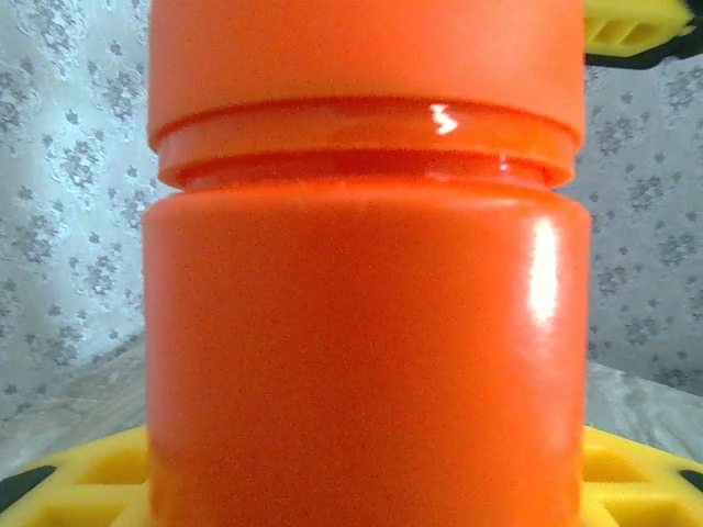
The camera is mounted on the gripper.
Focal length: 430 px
closer to viewer the bottle at (363, 329) vs the point at (676, 87) = bottle at (363, 329)
measured depth of the point at (622, 313) (centimetres) = 62.5
the point at (77, 17) or the point at (505, 443) farther away = point at (77, 17)
the point at (412, 440) range from camera (centimetres) = 4.6
range to the point at (140, 397) (centimetres) = 46.6
range to the point at (155, 163) (centimetres) = 52.7
the point at (622, 313) to the bottle at (363, 329) dist (centimetres) = 70.0
